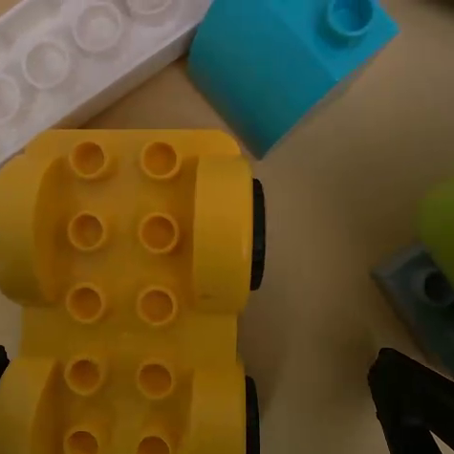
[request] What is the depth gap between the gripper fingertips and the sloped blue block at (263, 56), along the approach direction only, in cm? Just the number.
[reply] 2.1
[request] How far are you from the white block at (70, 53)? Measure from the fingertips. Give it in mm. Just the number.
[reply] 89
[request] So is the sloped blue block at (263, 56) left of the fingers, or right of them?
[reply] right
